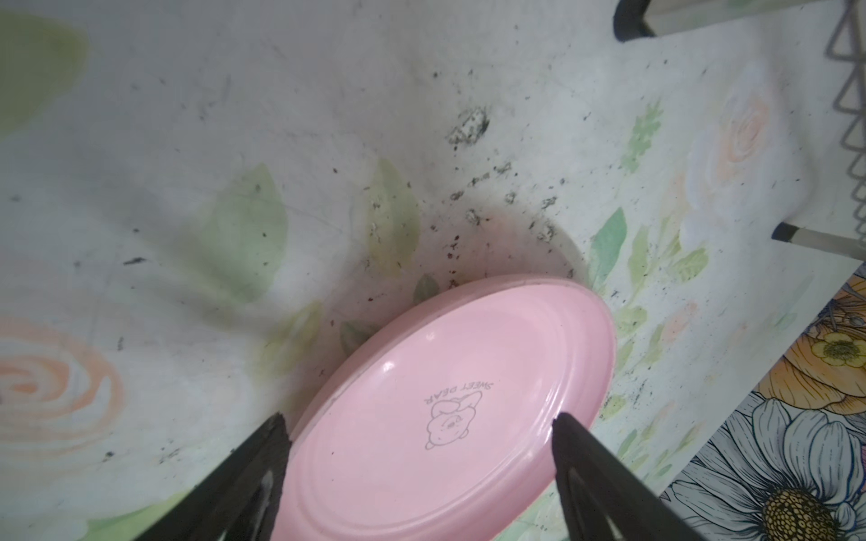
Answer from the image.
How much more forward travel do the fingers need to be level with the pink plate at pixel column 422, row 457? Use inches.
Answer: 1.7 inches in the pointing direction.
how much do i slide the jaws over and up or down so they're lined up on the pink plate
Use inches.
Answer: Needs 0.0 inches to the left and 3.1 inches down to point at the pink plate.
